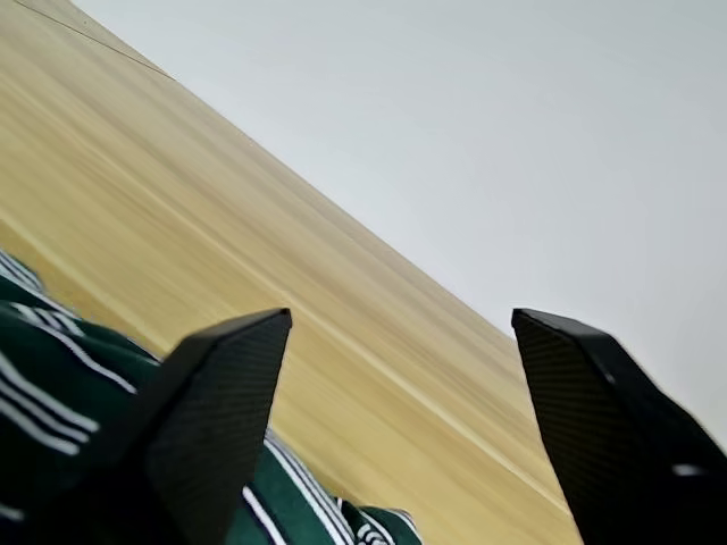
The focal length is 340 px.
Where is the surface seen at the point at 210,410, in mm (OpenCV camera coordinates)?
(-28, 21, 60)

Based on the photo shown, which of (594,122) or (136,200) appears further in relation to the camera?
(594,122)

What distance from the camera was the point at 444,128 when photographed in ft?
1.68

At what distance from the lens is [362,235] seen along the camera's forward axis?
55.3cm

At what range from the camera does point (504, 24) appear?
46.7 cm

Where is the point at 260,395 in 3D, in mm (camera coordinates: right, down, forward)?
(-26, 25, 82)

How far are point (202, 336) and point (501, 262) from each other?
541 mm

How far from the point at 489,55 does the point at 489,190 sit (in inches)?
7.11

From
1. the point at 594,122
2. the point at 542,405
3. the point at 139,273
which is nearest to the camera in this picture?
the point at 542,405

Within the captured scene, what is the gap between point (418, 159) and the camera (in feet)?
1.74

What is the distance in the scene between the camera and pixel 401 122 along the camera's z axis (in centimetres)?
51.9

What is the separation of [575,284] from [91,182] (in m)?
0.60

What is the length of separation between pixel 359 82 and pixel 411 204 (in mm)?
195

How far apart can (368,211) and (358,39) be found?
24.3 cm

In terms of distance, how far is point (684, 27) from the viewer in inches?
17.02

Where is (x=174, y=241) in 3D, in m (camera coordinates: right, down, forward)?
(-0.141, -0.036, 0.248)

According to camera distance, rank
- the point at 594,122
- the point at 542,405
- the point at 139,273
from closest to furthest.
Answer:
the point at 542,405
the point at 139,273
the point at 594,122

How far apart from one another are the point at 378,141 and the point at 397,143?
0.03m

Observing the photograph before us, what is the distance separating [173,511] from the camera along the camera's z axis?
0.05 m

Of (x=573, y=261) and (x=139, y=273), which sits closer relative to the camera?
(x=139, y=273)

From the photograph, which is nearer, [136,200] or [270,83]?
[136,200]

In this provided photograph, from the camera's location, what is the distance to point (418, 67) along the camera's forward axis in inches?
19.53

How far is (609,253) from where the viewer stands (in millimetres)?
518
